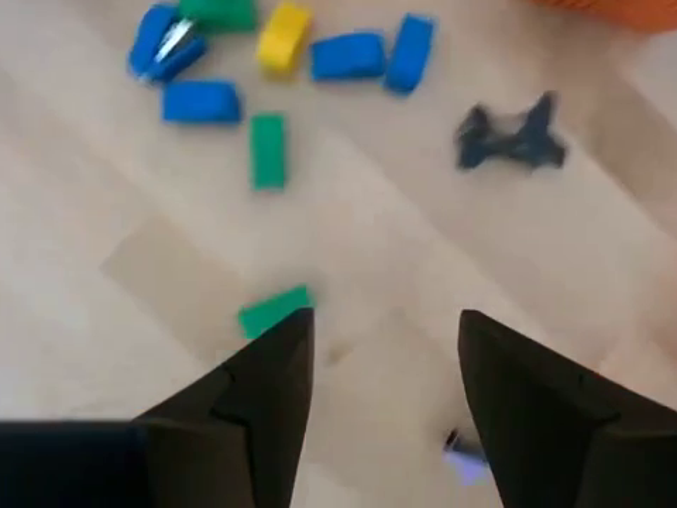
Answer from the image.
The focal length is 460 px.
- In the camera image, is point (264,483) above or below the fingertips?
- Below.
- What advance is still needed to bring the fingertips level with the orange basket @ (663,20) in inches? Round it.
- Roughly 7 inches.
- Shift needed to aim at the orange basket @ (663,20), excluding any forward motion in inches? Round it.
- 6 inches to the right; 3 inches up.
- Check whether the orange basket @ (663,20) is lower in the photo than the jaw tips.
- No.
